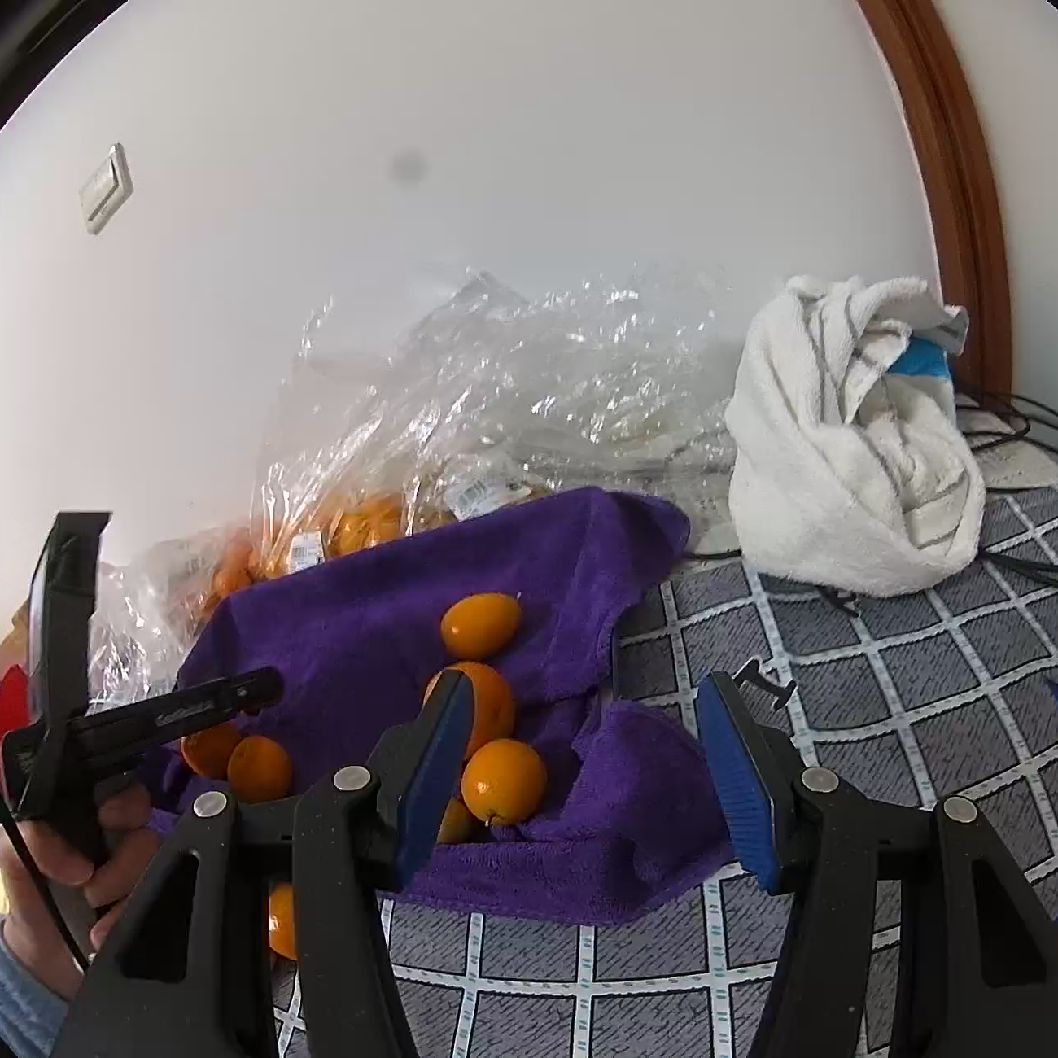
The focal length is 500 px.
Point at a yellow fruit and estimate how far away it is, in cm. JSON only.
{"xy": [478, 626], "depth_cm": 23.9}
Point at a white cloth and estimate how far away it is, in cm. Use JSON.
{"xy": [858, 487], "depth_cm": 17.8}
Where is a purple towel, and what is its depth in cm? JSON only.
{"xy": [627, 828], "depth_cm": 12.8}
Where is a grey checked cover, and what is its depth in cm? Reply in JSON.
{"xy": [921, 699], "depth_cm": 15.6}
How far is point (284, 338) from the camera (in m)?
0.38
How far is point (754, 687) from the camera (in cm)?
19.0
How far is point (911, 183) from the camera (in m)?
0.29
